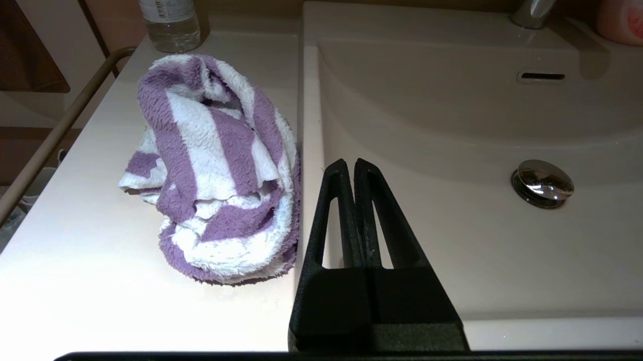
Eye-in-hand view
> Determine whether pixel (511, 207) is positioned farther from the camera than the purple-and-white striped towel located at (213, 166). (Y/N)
Y
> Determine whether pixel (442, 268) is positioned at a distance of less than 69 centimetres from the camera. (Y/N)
Y
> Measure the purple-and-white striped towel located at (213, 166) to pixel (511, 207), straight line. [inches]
Around 13.4 inches.
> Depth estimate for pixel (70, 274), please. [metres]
Approximately 0.238 metres.
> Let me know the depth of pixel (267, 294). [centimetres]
24.0 centimetres.
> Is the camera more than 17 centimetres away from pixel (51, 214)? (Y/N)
Y
